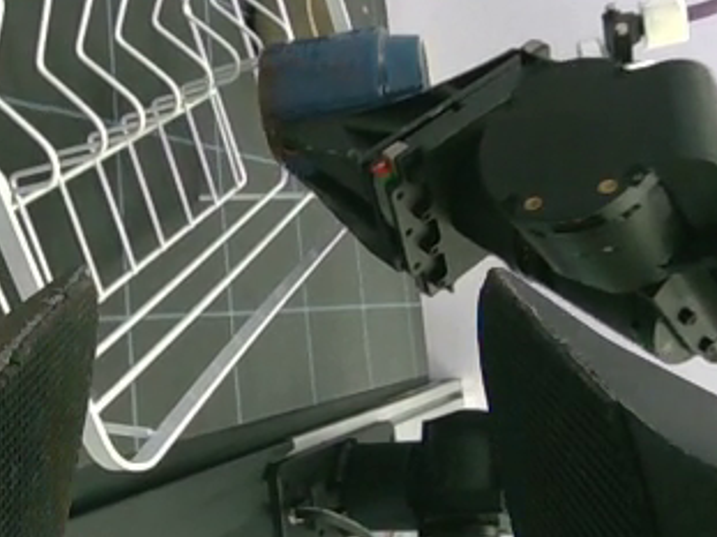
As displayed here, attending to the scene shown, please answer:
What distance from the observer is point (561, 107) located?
271 millimetres

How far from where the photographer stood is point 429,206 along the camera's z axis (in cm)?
37.3

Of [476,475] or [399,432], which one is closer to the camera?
[476,475]

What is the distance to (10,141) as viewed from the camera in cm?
42.4

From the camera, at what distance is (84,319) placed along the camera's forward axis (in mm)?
140

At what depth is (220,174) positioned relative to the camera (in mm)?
590

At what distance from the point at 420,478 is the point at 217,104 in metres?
0.284

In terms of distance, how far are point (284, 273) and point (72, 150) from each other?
22.7cm

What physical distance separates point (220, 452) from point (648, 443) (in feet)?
1.637

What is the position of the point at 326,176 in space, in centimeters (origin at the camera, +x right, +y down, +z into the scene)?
(-1.5, -4.3, 41.6)

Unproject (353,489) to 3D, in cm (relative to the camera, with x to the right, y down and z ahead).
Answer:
(-0.4, 15.3, 64.6)

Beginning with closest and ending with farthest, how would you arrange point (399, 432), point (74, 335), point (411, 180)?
point (74, 335) → point (411, 180) → point (399, 432)

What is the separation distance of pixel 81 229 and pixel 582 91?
0.288m

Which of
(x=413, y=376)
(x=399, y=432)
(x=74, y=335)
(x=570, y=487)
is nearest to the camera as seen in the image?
(x=570, y=487)

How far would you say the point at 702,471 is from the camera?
0.076 m

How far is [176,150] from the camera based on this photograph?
0.549 meters

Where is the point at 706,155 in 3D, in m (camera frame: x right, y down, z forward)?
(0.093, -0.031, 0.246)

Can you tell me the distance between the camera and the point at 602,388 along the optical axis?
0.327 feet

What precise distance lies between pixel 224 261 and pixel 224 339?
0.051 metres

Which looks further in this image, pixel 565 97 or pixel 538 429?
pixel 565 97

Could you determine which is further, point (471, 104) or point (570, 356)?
point (471, 104)

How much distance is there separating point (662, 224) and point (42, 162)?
30.5 centimetres

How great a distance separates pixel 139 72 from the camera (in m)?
0.523
